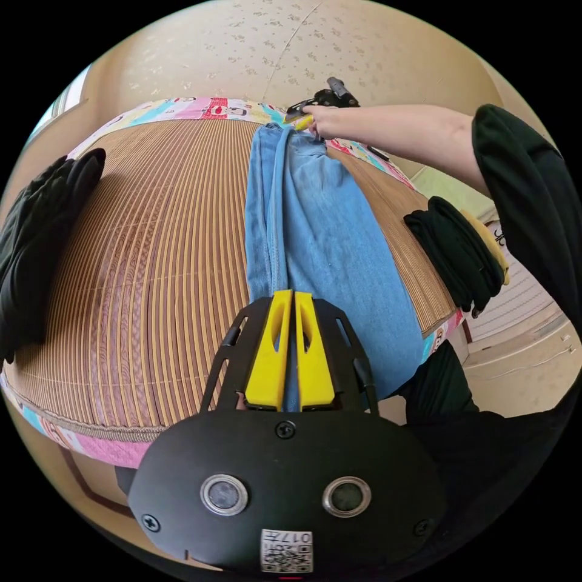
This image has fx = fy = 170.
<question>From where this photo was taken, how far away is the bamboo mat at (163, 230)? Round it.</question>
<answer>6 in.</answer>
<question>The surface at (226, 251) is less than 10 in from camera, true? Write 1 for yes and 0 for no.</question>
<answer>1</answer>
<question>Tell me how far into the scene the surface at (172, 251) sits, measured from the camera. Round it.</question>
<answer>6 in.</answer>
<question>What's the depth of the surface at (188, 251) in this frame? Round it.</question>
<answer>6 in.</answer>
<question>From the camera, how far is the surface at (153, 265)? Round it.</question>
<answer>6 in.</answer>
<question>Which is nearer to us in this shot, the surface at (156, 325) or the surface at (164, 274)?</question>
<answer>The surface at (156, 325).</answer>
